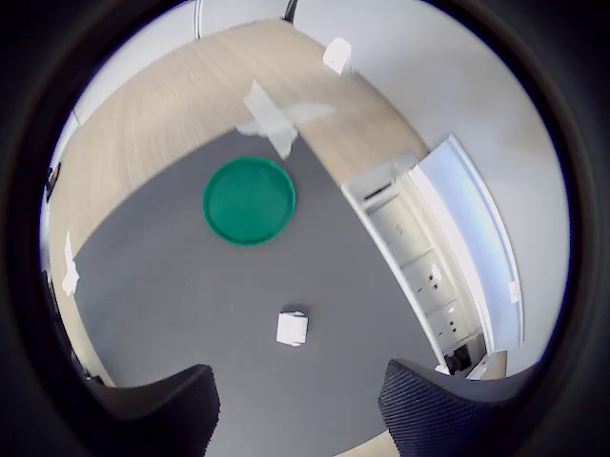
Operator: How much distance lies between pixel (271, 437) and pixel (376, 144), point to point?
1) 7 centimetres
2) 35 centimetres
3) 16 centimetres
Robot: 2)
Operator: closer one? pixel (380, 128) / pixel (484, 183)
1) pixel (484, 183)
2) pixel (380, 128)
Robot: 1)
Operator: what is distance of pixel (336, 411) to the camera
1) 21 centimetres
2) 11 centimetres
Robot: 1)
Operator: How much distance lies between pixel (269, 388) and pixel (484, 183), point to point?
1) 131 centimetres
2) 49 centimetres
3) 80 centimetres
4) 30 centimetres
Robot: 4)
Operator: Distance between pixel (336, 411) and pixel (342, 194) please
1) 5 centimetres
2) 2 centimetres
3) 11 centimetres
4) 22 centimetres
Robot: 4)
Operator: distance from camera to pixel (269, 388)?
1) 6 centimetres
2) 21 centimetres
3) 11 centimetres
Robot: 2)
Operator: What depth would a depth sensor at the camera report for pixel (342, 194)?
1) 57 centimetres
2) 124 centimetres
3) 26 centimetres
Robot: 3)
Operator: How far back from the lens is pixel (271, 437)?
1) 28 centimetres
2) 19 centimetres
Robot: 2)
